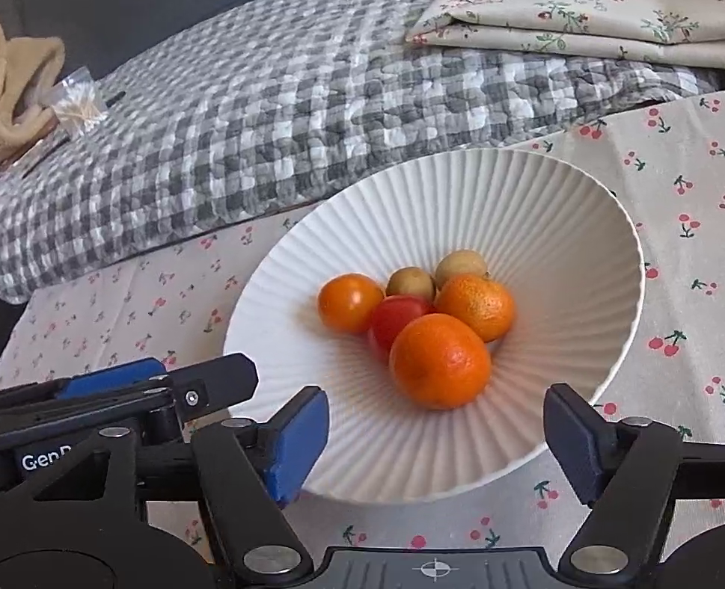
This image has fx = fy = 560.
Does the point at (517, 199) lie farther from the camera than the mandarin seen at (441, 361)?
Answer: Yes.
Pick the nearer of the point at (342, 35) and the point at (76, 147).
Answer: The point at (342, 35).
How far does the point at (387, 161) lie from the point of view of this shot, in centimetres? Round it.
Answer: 39 cm.
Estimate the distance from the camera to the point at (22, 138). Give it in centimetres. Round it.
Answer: 87 cm.
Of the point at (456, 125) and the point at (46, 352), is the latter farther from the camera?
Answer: Yes.
